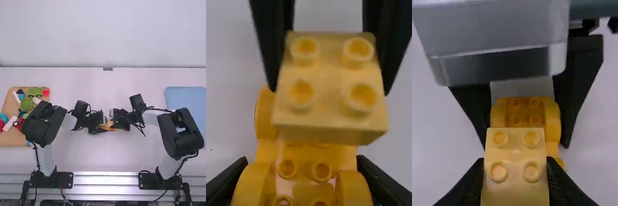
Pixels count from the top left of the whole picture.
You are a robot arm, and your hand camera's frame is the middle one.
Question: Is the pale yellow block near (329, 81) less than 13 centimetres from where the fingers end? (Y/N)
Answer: Y

